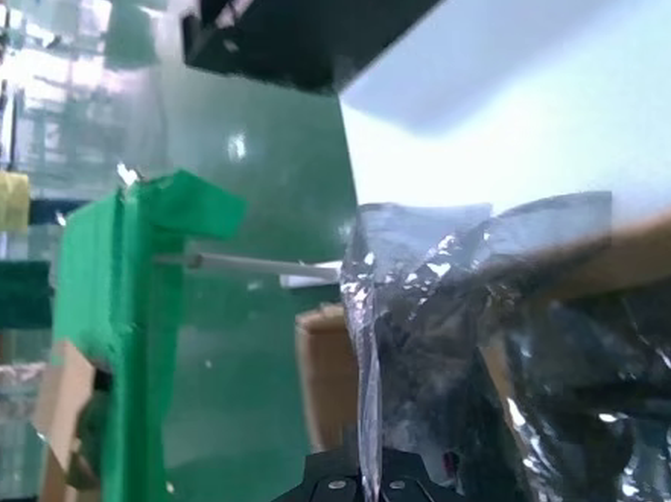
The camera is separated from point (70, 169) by 4.128 metres.
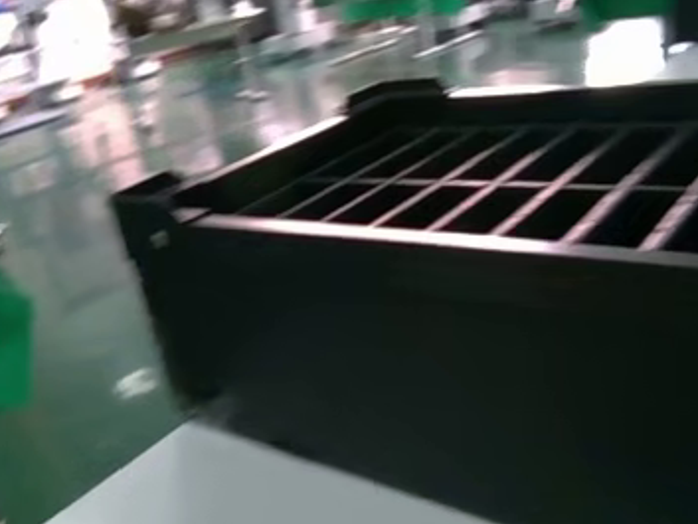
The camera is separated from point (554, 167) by 0.556 metres.
